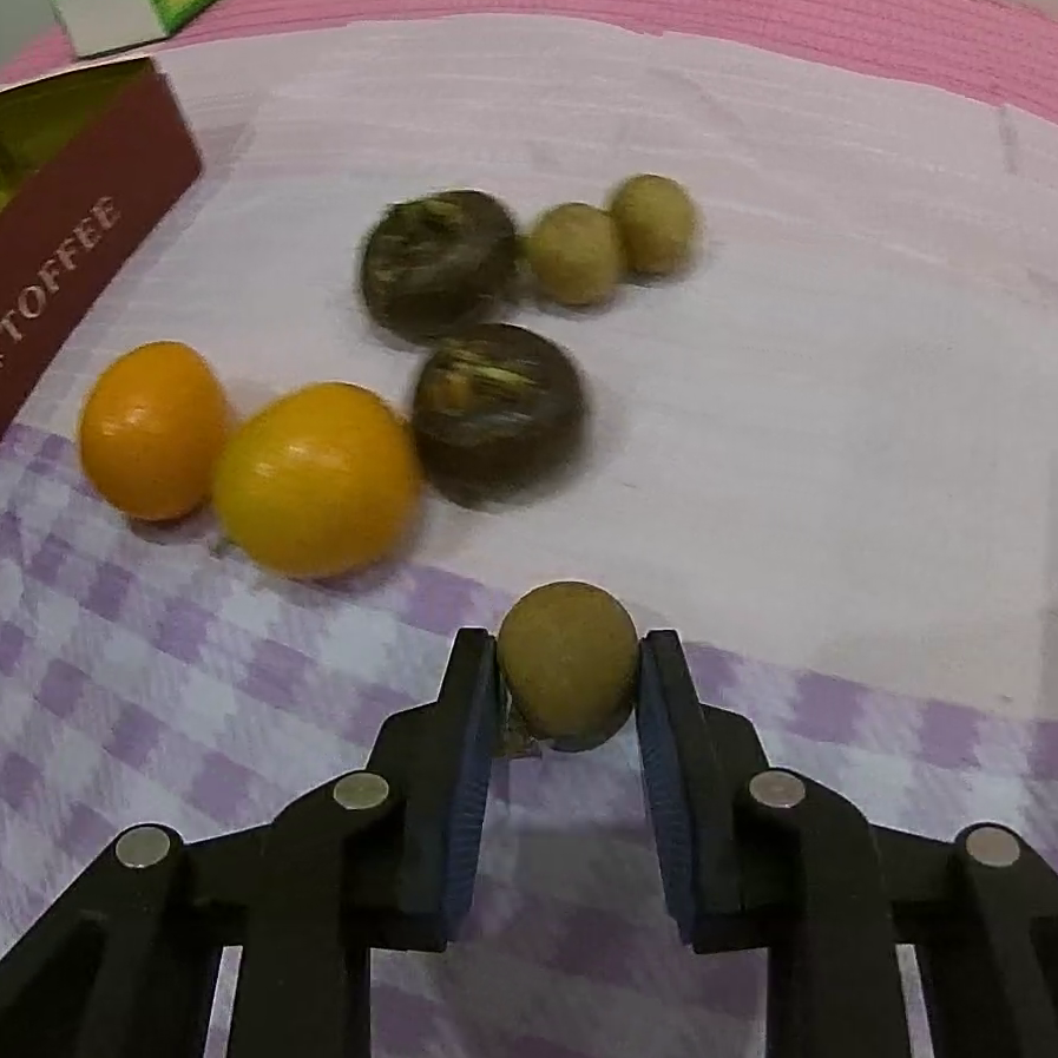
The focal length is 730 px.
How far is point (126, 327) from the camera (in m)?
0.194
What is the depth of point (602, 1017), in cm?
9.7
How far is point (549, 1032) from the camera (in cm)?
9.5
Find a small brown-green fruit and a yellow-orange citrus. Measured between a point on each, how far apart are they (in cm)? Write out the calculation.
Small brown-green fruit: at (657, 217), depth: about 17.0 cm
Yellow-orange citrus: at (316, 483), depth: about 12.2 cm
Difference across the image: about 9.2 cm
Depth difference = 17.0 - 12.2 = 4.8 cm
Straight-line distance = sqrt(difference across the image^2 + depth difference^2) = sqrt(9.2^2 + 4.8^2) = 10.4 cm
